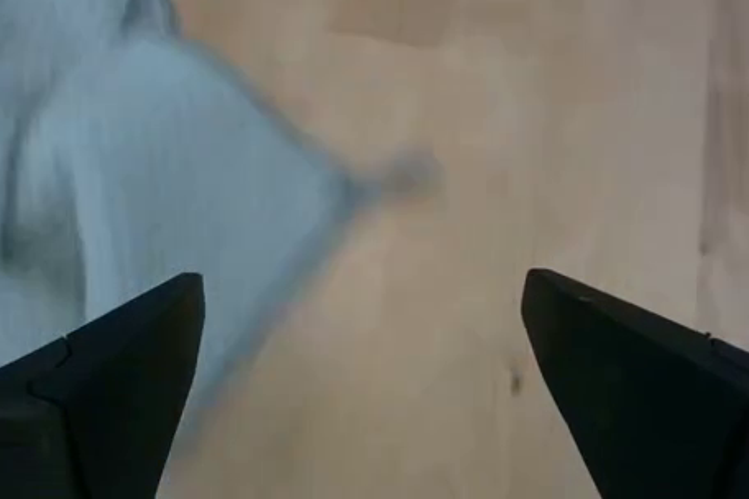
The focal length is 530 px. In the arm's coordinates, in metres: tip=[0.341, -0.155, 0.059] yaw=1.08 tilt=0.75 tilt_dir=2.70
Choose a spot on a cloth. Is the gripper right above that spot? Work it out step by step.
Cloth: at (33, 160)
Spot straight below the gripper: (348, 349)
Offset right in the picture: about -0.107 m
Offset up in the picture: about 0.060 m
Picture right, in the arm's axes = (cos(yaw), sin(yaw)) = (cos(1.08), sin(1.08)) = (0.471, 0.882)
Picture up, in the arm's axes = (-sin(yaw), cos(yaw)) = (-0.882, 0.471)
Move = offset right * picture right + offset up * picture up = -0.107 * (0.471, 0.882) + 0.060 * (-0.882, 0.471) = (-0.103, -0.066) m
Target = tip + move = (0.341, -0.155) + (-0.103, -0.066) = (0.238, -0.221) m
Length of the move = sqrt((-0.103)^2 + (-0.066)^2) = 0.122 m
Lined up (within 0.02 m)? 0.122 >= 0.02, so no
